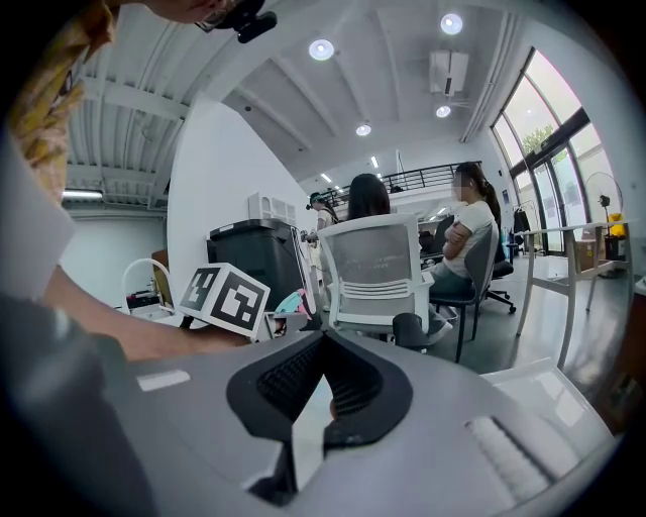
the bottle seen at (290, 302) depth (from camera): 0.282 m
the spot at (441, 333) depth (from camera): 0.812 m
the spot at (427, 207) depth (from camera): 4.535 m
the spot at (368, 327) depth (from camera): 0.661 m
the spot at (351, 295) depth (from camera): 0.742 m
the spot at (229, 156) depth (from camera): 1.814 m
